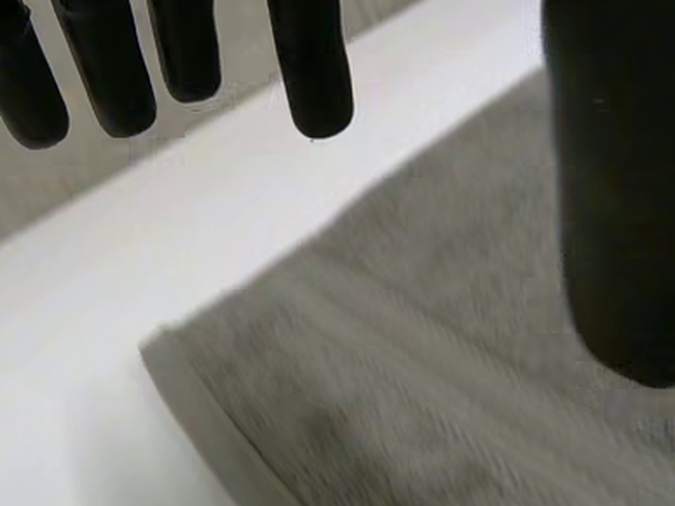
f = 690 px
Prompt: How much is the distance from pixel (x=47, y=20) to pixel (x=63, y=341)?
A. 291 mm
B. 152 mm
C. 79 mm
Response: A. 291 mm

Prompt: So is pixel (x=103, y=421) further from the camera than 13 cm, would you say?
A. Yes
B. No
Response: A. Yes

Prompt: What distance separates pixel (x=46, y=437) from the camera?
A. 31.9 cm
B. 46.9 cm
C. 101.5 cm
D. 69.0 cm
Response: A. 31.9 cm

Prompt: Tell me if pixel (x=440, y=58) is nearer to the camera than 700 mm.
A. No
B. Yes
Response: B. Yes

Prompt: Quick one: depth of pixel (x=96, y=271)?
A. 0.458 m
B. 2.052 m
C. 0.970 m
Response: A. 0.458 m

